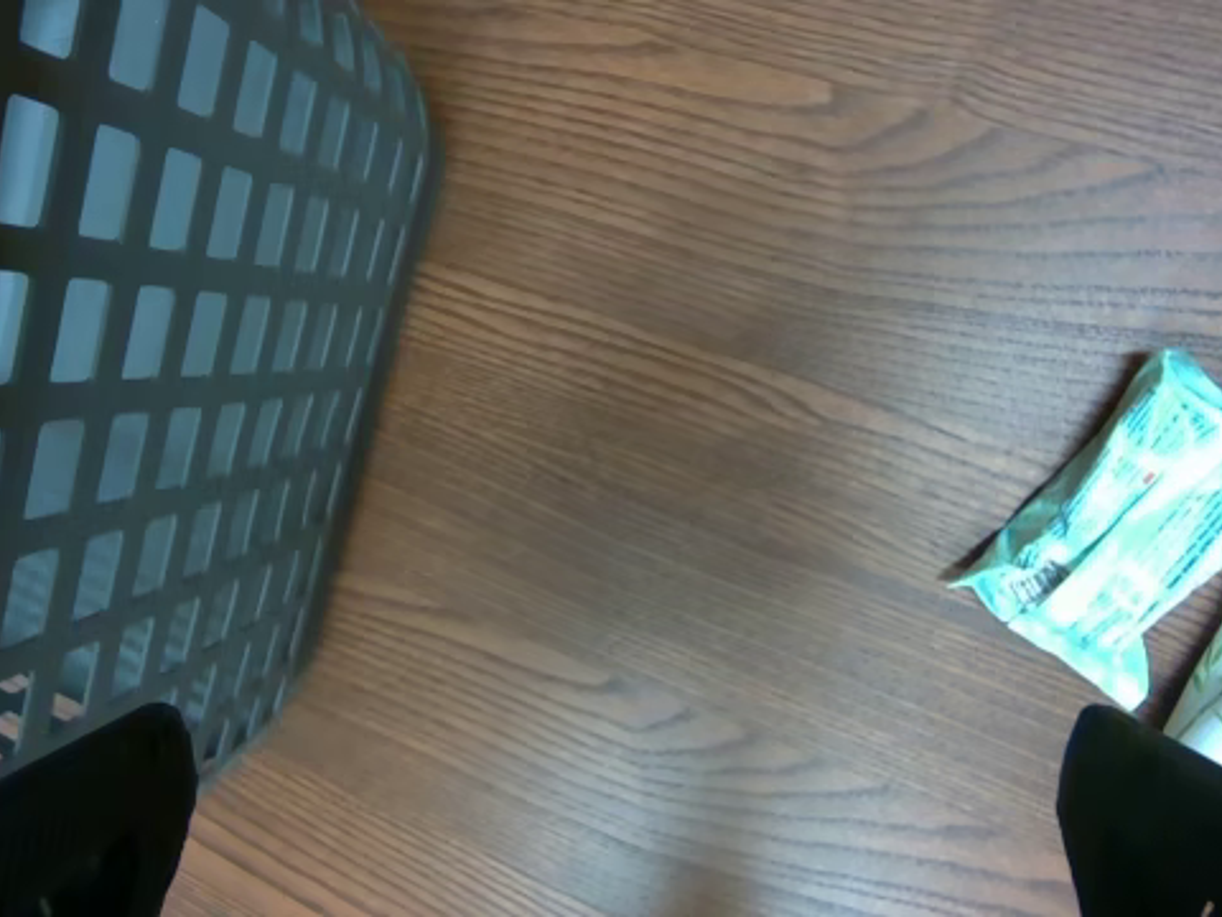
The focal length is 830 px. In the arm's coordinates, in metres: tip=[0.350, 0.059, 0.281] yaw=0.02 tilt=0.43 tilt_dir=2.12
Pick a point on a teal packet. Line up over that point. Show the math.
Teal packet: at (1187, 480)
Where the gripper would land: (753, 485)
Offset right in the image ≈ 0.162 m
Offset up in the image ≈ 0.012 m
Image right, in the arm's axes = (cos(yaw), sin(yaw)) = (cos(0.02), sin(0.02)) = (1.000, 0.020)
Image up, in the arm's axes = (-sin(yaw), cos(yaw)) = (-0.020, 1.000)
Move = offset right × image right + offset up × image up = 0.162 × (1.000, 0.020) + 0.012 × (-0.020, 1.000) = (0.162, 0.015) m
Goal = tip + move = (0.350, 0.059) + (0.162, 0.015) = (0.512, 0.074) m
Length of the move = √(0.162² + 0.015²) = 0.163 m
Lined up to begin with (within 0.02 m)? 0.163 ≥ 0.02, so no
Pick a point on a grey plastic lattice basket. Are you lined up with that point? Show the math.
Grey plastic lattice basket: at (141, 215)
Where the gripper would land: (753, 485)
Offset right in the image ≈ -0.141 m
Offset up in the image ≈ 0.084 m
Image right, in the arm's axes = (cos(yaw), sin(yaw)) = (cos(0.02), sin(0.02)) = (1.000, 0.020)
Image up, in the arm's axes = (-sin(yaw), cos(yaw)) = (-0.020, 1.000)
Move = offset right × image right + offset up × image up = -0.141 × (1.000, 0.020) + 0.084 × (-0.020, 1.000) = (-0.143, 0.081) m
Goal = tip + move = (0.350, 0.059) + (-0.143, 0.081) = (0.207, 0.140) m
Length of the move = √((-0.143)² + 0.081²) = 0.164 m
Lined up (within 0.02 m)? 0.164 ≥ 0.02, so no
